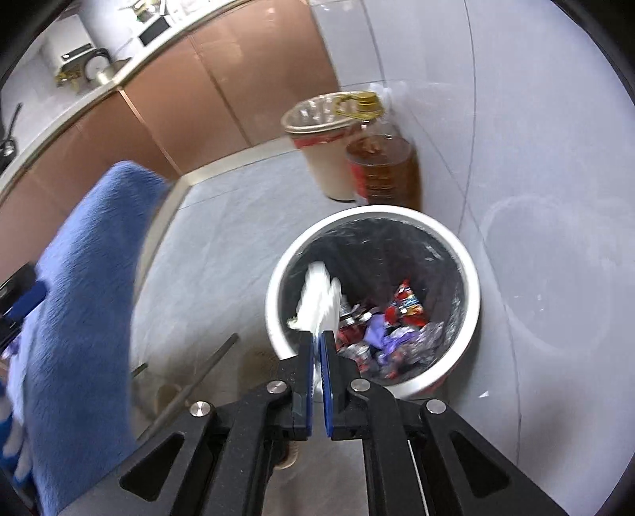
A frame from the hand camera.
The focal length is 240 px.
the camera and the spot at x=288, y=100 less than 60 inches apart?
yes
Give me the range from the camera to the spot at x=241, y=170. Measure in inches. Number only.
41.2
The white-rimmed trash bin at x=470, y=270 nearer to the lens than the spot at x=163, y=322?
yes
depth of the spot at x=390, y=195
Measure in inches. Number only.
19.7
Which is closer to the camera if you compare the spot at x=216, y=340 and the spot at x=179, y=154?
spot at x=216, y=340
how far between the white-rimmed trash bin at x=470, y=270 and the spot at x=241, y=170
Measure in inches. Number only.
42.7
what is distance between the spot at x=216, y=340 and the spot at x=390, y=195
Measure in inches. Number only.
22.1
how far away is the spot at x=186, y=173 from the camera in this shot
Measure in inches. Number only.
42.5
